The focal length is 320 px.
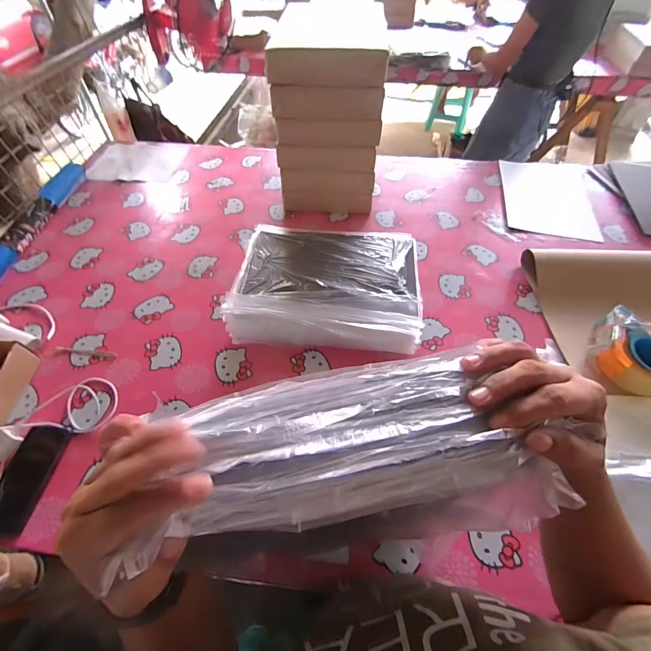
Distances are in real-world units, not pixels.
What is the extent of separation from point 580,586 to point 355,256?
24.47 inches

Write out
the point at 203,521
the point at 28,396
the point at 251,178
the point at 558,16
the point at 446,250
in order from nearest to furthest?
the point at 203,521 < the point at 28,396 < the point at 446,250 < the point at 251,178 < the point at 558,16

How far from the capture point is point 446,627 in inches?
9.48

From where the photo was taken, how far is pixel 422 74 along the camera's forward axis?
61.52 inches

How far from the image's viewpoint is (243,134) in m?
1.74

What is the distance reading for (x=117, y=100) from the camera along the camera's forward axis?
1259 millimetres

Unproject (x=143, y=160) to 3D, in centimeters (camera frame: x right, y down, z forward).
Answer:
(-63.7, -57.6, 111.1)

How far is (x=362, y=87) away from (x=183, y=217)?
590 millimetres

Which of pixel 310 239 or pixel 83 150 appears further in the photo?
pixel 83 150

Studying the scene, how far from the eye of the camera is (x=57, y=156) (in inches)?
41.80

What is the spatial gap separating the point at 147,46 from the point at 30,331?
1.36m

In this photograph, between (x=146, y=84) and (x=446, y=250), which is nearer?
(x=446, y=250)

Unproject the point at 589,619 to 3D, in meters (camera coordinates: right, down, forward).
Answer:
(0.239, 0.266, 0.288)

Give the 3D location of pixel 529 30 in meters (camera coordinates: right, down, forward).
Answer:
(0.807, -1.165, 1.258)

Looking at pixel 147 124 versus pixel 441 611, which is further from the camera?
pixel 147 124

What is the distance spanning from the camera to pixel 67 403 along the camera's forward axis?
2.010ft

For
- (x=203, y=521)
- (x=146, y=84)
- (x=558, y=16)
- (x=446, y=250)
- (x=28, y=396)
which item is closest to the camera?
(x=203, y=521)

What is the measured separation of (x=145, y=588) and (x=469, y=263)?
2.834 feet

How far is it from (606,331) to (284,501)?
77.0 cm

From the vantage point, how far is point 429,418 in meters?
0.20

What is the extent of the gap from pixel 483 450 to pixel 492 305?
2.097 ft

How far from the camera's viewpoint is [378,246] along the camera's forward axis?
0.76m

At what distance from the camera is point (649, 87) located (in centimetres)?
156.3
